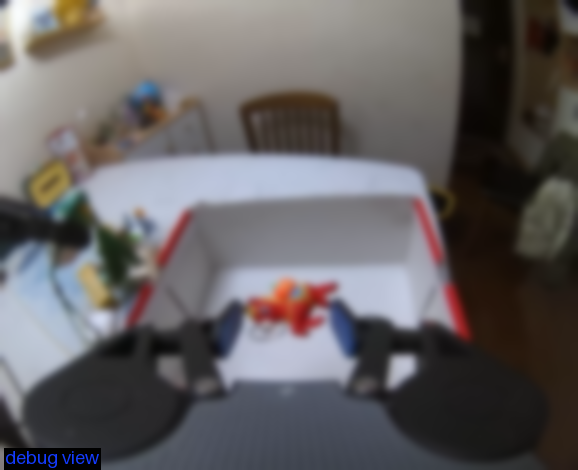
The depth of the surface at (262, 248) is 354 mm.
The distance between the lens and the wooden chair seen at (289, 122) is 1161 mm.
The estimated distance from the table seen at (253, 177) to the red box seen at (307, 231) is 293 mm.
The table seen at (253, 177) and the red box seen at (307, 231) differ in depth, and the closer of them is the red box.
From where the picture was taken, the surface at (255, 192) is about 526 mm away.
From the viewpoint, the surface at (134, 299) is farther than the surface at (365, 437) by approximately 324 mm.
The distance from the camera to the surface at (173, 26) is 967 mm.
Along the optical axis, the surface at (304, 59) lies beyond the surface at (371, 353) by 928 mm.
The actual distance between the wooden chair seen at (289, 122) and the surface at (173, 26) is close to 834 mm.
